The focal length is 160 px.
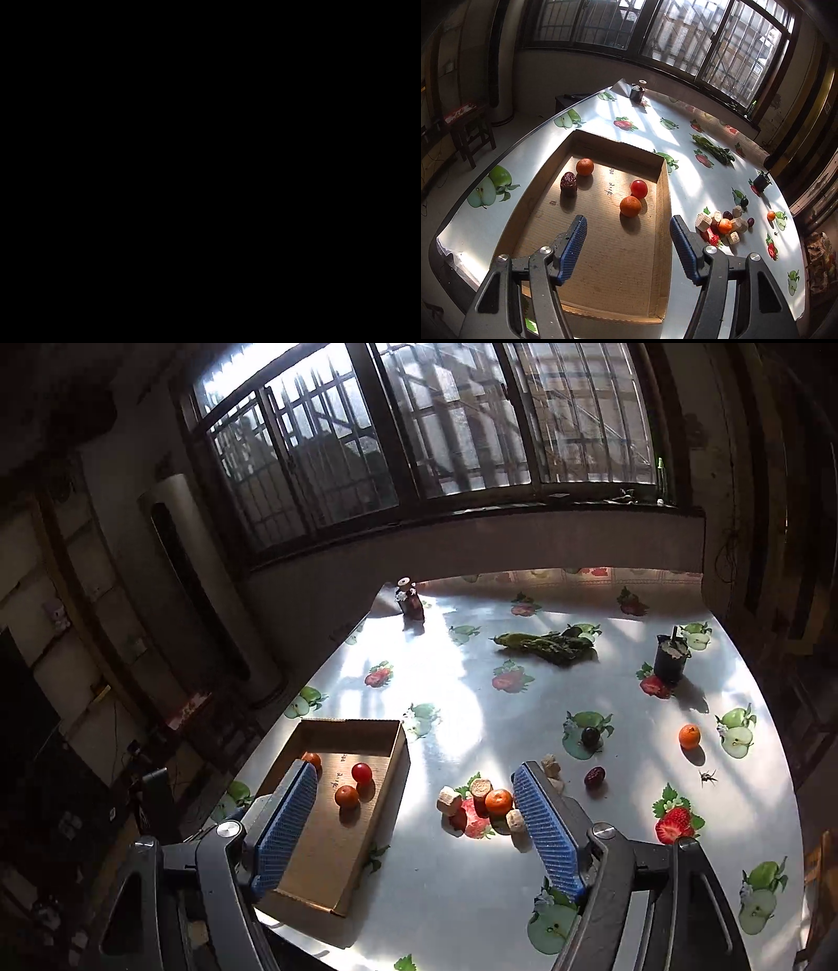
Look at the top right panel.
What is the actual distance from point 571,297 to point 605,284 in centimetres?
4.7

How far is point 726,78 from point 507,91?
219.2cm

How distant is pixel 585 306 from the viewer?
13.8 centimetres

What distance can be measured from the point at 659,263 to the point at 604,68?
4.637 feet

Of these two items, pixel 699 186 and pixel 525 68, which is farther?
pixel 525 68

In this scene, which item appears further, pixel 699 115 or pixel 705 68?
pixel 705 68

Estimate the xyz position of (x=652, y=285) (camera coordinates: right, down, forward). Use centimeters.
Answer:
(3.2, 14.9, 17.7)

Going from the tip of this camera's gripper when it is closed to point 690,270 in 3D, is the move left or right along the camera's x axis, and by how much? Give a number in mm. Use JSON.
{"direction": "right", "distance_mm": 32}

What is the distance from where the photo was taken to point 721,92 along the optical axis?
1.108 metres

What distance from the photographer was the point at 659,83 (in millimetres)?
1131

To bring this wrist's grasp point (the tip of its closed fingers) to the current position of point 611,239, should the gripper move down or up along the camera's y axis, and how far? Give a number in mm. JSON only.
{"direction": "down", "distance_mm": 55}

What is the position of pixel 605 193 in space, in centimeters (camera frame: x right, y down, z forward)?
(-3.9, 2.9, 26.3)

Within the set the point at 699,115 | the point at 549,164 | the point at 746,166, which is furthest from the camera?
the point at 699,115

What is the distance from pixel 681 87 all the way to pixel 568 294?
1379 millimetres

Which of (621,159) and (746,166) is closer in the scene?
(621,159)

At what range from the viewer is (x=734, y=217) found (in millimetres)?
319

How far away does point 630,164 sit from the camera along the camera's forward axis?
0.331 metres

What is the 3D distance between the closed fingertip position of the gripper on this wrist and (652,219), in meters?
0.137

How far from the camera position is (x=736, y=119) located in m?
1.124

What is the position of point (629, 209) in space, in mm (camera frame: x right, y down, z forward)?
(1, 50, 232)

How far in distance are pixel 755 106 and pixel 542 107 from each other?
2166 mm

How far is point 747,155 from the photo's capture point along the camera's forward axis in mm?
642

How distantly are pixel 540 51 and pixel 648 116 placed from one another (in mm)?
1488

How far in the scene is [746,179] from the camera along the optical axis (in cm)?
48.0

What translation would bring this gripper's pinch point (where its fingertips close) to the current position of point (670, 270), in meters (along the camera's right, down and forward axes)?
(0.051, 0.082, 0.037)

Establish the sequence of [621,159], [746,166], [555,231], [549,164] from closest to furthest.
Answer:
[555,231] < [549,164] < [621,159] < [746,166]

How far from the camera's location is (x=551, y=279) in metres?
0.057
